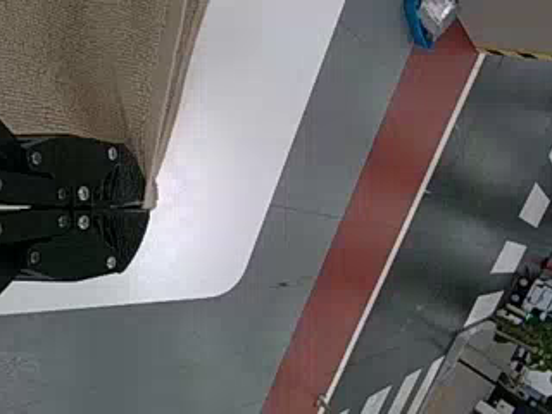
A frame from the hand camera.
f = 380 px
point (461,204) distance to camera = 3.54 m.
distance camera to point (511,269) = 6.93 m.
lens-to-point (494,18) distance = 2.02 m.
point (456,76) vs point (397,100) farther = Point (456,76).
closer to viewer point (176,332) vs point (407,114) = Point (176,332).
Euclidean point (494,18)–point (456,76) = 0.49 m.
